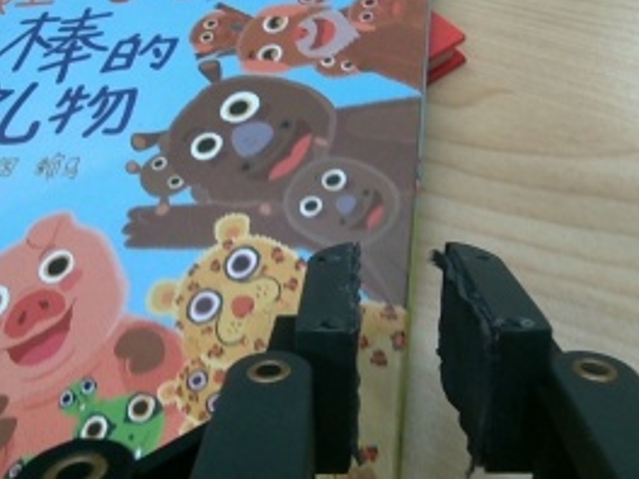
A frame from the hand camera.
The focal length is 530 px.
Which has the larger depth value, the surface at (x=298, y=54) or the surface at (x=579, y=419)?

surface at (x=298, y=54)

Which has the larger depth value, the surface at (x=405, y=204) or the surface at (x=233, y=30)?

surface at (x=233, y=30)

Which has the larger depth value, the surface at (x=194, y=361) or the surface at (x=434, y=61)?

surface at (x=434, y=61)

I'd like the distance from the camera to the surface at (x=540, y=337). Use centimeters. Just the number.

6.7

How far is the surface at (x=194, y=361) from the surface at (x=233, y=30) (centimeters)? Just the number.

11.3

